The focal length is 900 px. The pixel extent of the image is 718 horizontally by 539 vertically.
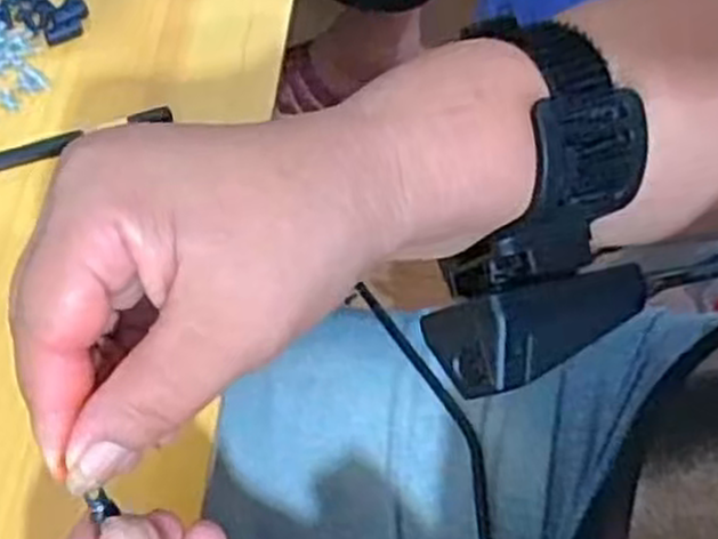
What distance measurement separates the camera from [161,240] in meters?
0.210

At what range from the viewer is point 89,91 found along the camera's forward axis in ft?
1.354

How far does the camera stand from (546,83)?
0.260 metres

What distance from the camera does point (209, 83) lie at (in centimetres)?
42.9

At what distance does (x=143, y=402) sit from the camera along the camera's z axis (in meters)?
0.211

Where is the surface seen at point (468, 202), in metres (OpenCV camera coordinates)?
(0.028, -0.017, 0.252)

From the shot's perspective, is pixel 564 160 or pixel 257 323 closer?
pixel 257 323

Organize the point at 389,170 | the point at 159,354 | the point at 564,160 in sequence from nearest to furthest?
the point at 159,354 → the point at 389,170 → the point at 564,160

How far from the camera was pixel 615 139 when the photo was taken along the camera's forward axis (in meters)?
0.265

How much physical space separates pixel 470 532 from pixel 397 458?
0.044 m

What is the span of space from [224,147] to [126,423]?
0.071 meters

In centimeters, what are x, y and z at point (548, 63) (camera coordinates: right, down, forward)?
(5.0, -5.5, 26.8)

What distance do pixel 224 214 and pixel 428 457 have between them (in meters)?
0.219

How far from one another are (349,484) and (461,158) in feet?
0.653

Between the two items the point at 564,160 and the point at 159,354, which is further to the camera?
the point at 564,160

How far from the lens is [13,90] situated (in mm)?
409

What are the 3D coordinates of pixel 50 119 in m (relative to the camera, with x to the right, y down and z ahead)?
(-0.139, -0.068, 0.400)

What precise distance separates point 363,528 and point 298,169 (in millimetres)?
226

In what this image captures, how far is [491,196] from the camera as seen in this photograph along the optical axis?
0.255 metres

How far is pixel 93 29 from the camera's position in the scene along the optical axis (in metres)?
0.437

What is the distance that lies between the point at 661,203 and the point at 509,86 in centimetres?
6.5

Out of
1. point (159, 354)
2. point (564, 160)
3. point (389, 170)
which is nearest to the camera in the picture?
point (159, 354)
